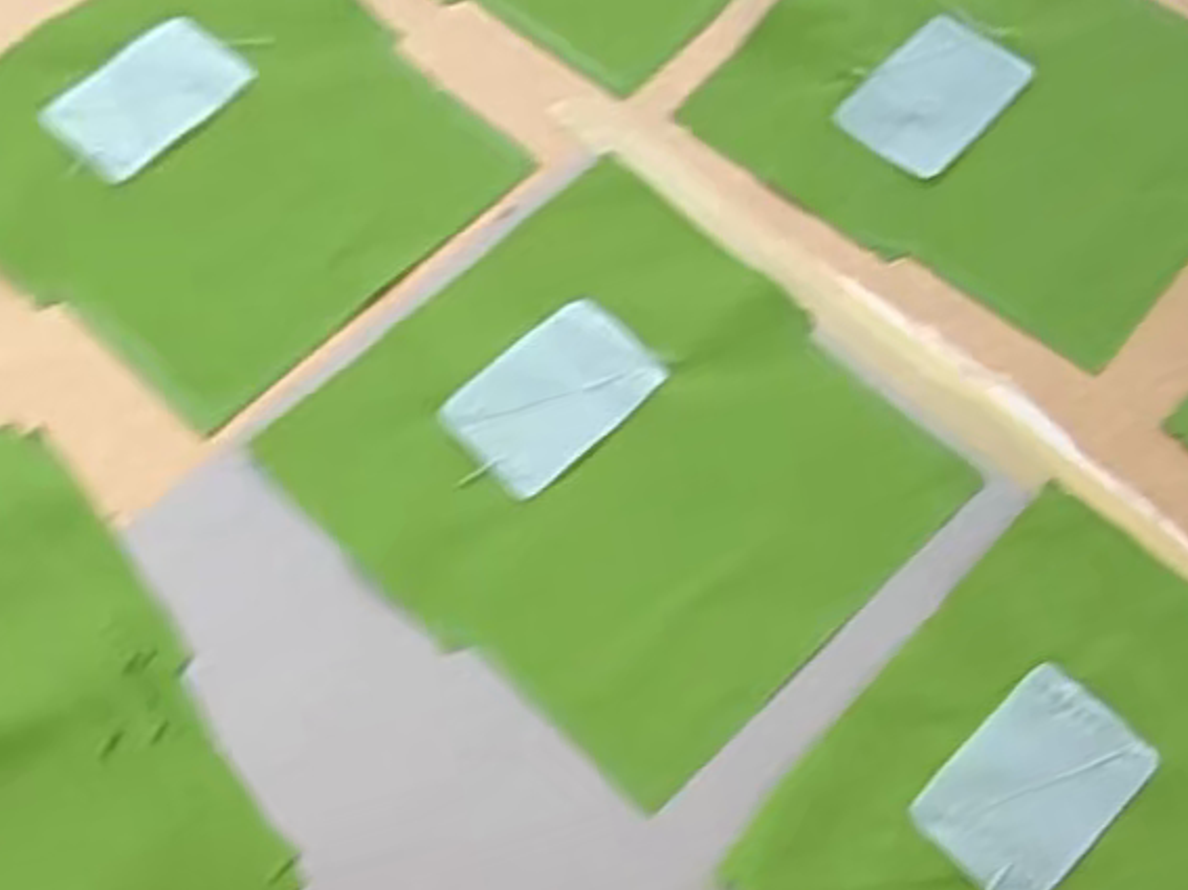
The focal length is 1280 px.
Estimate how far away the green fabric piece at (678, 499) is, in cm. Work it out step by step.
Edge pixels: (435, 294), (809, 659)
Real size ≈ 15.6 cm
Size in the image = sqrt((809 - 435)^2 + (659 - 294)^2) = 523 px
Depth = focal length * real size / size in the image = 1280 * 15.6 / 523 = 38.2 cm
